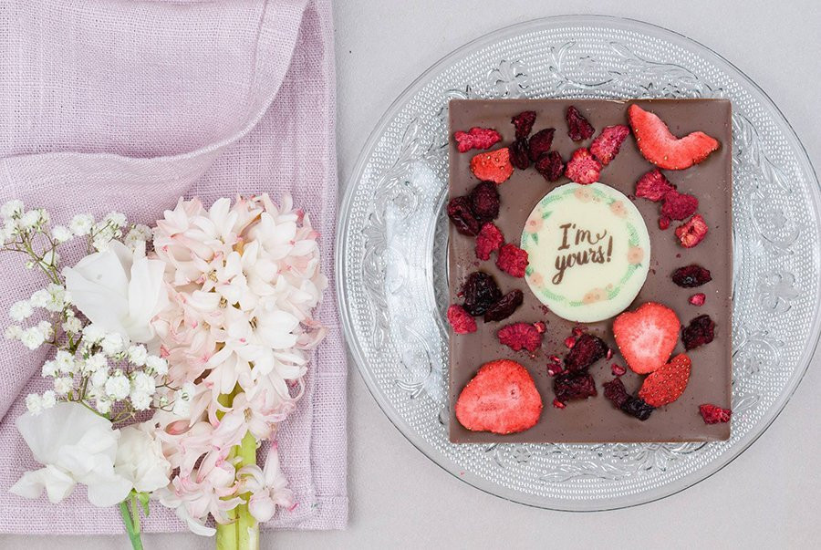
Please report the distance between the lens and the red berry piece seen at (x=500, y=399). 44.3 cm.
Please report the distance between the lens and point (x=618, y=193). 44.7 cm.
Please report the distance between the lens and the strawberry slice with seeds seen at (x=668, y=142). 44.0 cm.
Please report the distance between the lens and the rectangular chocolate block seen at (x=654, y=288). 44.8 cm.
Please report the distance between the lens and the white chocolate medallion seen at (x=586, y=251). 45.0 cm.
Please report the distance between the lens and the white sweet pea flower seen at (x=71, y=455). 40.3 cm.
